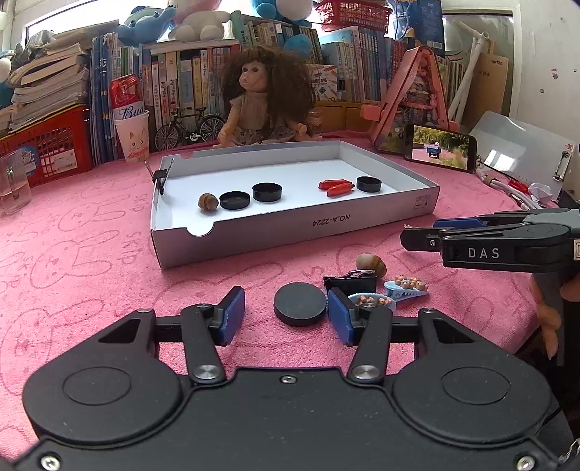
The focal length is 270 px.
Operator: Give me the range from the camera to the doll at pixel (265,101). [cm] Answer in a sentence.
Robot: Measured from the camera, the doll at pixel (265,101) is 50.4 cm away.
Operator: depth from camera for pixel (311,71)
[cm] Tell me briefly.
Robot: Pixel (311,71) sits 58.5 cm from the camera.
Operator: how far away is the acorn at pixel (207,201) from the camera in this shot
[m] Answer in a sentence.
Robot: Measured from the camera, the acorn at pixel (207,201) is 0.267 m away.
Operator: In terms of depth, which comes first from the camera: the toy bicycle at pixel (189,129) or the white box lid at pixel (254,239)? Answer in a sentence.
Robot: The nearer to the camera, of the toy bicycle at pixel (189,129) and the white box lid at pixel (254,239), is the white box lid.
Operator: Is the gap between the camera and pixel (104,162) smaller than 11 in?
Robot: no
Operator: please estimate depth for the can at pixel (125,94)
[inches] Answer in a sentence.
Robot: From the viewpoint of this photo, the can at pixel (125,94) is 15.7 in away.
